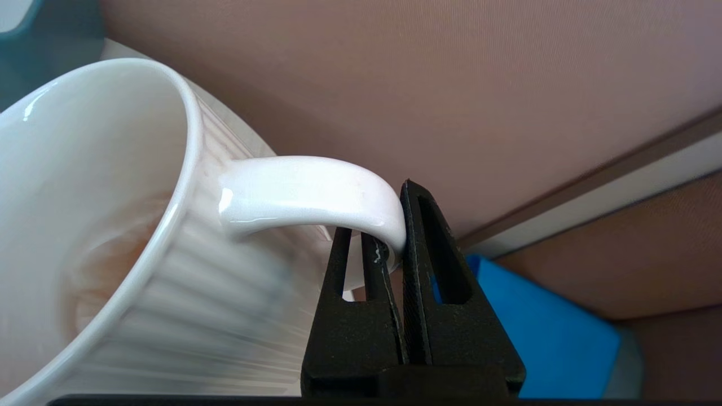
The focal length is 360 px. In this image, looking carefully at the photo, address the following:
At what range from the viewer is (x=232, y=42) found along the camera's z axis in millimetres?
290

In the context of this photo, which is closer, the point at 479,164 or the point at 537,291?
the point at 479,164

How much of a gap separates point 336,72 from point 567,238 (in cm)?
34.4

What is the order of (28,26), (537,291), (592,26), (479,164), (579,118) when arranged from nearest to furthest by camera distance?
(28,26) < (592,26) < (579,118) < (479,164) < (537,291)

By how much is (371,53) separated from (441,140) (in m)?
0.12

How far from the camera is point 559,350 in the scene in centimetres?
47.7

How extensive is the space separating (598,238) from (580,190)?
6.7 centimetres

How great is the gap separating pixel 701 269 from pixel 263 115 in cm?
46.3

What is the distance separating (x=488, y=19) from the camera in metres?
0.24

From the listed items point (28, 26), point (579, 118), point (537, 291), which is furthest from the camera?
point (537, 291)

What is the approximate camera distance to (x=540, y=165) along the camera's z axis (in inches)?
14.75

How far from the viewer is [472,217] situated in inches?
19.50

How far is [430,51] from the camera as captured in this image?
271 mm

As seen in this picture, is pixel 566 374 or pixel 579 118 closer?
pixel 579 118

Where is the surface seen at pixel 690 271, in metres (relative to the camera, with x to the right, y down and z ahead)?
(0.332, 0.068, 0.361)

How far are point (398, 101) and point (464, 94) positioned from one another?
57 millimetres

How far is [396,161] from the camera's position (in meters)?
0.41

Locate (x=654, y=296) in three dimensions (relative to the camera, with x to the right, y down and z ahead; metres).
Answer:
(0.342, 0.109, 0.418)

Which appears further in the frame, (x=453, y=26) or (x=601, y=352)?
(x=601, y=352)

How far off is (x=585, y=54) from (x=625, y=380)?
0.49 metres

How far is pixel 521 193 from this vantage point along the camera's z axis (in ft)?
1.40

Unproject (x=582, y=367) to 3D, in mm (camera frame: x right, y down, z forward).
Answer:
(296, 220, 480)

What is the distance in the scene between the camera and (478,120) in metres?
0.33
